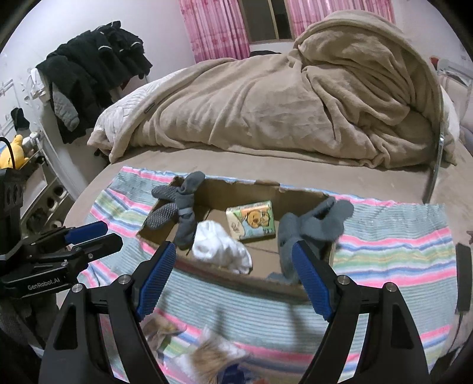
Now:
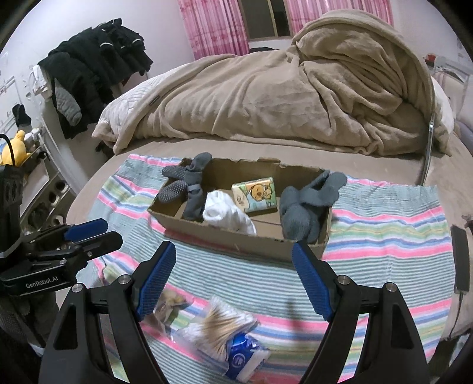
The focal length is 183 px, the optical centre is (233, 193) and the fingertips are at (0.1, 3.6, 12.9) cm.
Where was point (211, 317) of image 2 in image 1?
[203, 349]
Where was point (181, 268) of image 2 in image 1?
[173, 296]
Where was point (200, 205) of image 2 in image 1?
[192, 231]
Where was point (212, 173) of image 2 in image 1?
[206, 193]
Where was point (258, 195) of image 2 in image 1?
[255, 222]
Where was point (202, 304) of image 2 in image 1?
[195, 332]
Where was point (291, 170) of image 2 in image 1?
[292, 195]
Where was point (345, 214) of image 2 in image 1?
[348, 240]
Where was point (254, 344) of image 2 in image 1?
[246, 375]
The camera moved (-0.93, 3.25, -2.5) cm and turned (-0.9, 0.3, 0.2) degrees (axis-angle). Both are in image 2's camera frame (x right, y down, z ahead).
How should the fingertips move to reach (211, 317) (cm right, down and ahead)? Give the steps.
In image 1: (203, 349)
Lens distortion: too large to triangulate
Depth ≈ 17.9 cm
Right of the camera ≈ -2.7 cm
Down from the camera ≈ 14.8 cm
From the fingertips = (right, down, depth) − fingertips = (-2.7, 14.8, 17.9) − (0.1, 3.6, 12.9) = (-2.8, 11.2, 5.0) cm
If I closed now, would that point be between the fingertips? no
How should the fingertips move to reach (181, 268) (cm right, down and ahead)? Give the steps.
In image 1: (173, 296)
Lens distortion: too large to triangulate
Depth ≈ 24.9 cm
Right of the camera ≈ -7.8 cm
Down from the camera ≈ 11.3 cm
From the fingertips = (right, down, depth) − fingertips = (-7.8, 11.3, 24.9) − (0.1, 3.6, 12.9) = (-7.9, 7.7, 12.0) cm
If I closed now, would that point be between the fingertips? no
